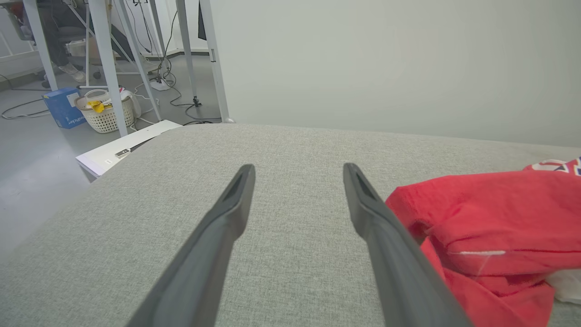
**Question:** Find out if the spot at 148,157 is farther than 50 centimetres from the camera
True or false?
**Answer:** false

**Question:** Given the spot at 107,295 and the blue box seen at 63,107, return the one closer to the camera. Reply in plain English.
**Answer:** Between the spot at 107,295 and the blue box seen at 63,107, the one that comes first in depth is the spot at 107,295.

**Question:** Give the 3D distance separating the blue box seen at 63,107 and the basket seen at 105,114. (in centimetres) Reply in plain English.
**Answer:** The vector from the blue box seen at 63,107 to the basket seen at 105,114 has a length of 28.8 centimetres.

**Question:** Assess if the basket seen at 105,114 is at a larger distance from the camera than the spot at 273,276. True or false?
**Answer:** true

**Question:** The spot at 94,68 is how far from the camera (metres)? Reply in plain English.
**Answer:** From the viewpoint of this photo, the spot at 94,68 is 1.732 metres away.

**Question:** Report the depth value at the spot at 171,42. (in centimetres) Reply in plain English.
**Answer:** Relative to the camera, the spot at 171,42 sits at a depth of 235.7 centimetres.

